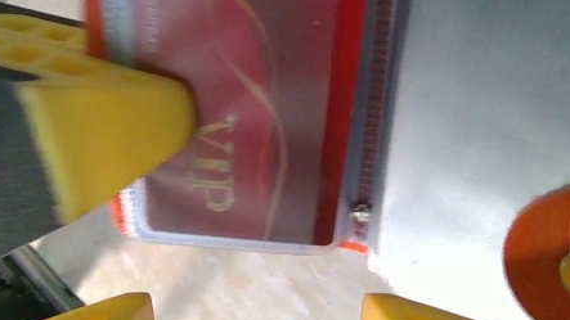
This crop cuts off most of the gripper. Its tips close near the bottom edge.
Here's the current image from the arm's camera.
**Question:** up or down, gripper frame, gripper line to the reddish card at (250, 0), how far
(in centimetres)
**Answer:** 4.8 up

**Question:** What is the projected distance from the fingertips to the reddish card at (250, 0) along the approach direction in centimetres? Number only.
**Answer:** 4.9

